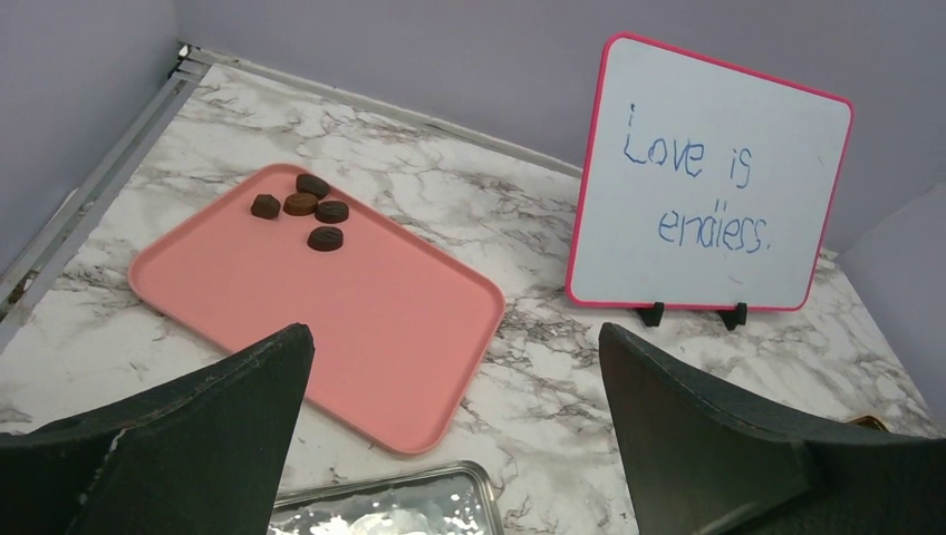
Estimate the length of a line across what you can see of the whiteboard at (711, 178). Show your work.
Actual span ≈ 29.6 cm
Edges: (690, 306), (731, 65)
Span in pixels = √((731 − 690)² + (306 − 65)²) = 244 px
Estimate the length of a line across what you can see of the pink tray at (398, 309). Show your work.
Actual span ≈ 31.0 cm
Edges: (194, 216), (468, 382)
Span in pixels = √((468 − 194)² + (382 − 216)²) = 320 px
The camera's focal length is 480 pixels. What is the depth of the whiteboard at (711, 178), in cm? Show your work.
Depth = focal length × actual span / span in pixels = 480 × 29.6 / 244 = 58.2 cm
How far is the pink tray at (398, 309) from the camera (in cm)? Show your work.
Depth = focal length × actual span / span in pixels = 480 × 31.0 / 320 = 46.5 cm
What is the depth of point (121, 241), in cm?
42.8
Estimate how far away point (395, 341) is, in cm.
46.4
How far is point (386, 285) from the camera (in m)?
0.499
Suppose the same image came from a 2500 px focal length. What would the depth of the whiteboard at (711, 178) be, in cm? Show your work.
Depth = focal length × actual span / span in pixels = 2500 × 29.6 / 244 = 303.3 cm
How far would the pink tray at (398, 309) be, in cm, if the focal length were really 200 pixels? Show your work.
Depth = focal length × actual span / span in pixels = 200 × 31.0 / 320 = 19.4 cm
